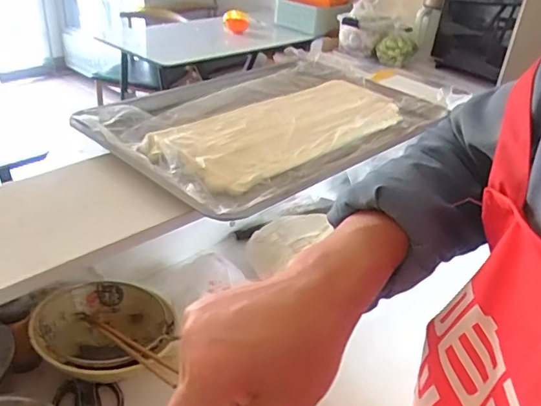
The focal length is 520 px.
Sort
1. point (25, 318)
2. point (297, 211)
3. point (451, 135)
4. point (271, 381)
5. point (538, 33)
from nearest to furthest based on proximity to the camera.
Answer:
point (271, 381) < point (451, 135) < point (25, 318) < point (297, 211) < point (538, 33)

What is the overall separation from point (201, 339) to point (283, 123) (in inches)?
22.61

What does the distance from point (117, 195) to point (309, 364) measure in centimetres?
54.6

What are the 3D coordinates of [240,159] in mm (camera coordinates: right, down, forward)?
(-42, -61, 727)

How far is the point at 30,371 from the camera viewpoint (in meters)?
0.709

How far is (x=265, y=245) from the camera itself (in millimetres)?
896

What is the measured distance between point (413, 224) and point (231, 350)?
0.525 feet

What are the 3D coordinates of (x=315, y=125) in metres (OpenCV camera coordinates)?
(0.072, -0.125, 0.834)

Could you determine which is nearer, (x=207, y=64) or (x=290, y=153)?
(x=290, y=153)

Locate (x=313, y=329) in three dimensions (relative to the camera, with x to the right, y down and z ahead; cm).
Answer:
(2.4, 7.1, 29.2)

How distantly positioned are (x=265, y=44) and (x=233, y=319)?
6.937 feet

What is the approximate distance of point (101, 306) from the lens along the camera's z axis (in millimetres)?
767

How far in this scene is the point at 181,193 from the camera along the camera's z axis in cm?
62.3

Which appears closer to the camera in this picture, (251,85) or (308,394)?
(308,394)

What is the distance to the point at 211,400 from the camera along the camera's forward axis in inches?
10.67

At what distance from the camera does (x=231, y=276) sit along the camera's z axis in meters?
0.820

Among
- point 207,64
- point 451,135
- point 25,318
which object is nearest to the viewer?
point 451,135

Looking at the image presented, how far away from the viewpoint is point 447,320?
1.051 ft

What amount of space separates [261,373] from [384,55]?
1828mm

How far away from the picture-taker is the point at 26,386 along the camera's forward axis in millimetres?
705

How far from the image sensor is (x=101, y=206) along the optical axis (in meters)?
0.774

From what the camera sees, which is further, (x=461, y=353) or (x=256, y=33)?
(x=256, y=33)

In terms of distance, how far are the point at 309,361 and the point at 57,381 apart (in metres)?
0.549
